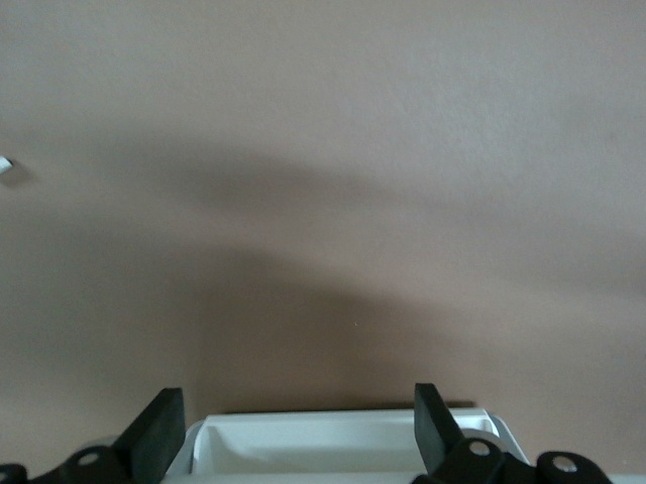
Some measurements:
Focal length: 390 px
What's the distance from my viewpoint to pixel column 260, row 170? 0.304 meters
please estimate depth for pixel column 471, row 111 0.288 meters
Now find how far pixel column 550, row 77 is from pixel column 587, row 168. 0.075 meters
Along the viewing direction, how far away is pixel column 241, row 51? 0.282 meters
Given 0.7 meters, is pixel column 587, row 168 nearer the camera than that? Answer yes or no. yes
what is distance between pixel column 444, row 297 and pixel column 608, row 156 0.163 meters
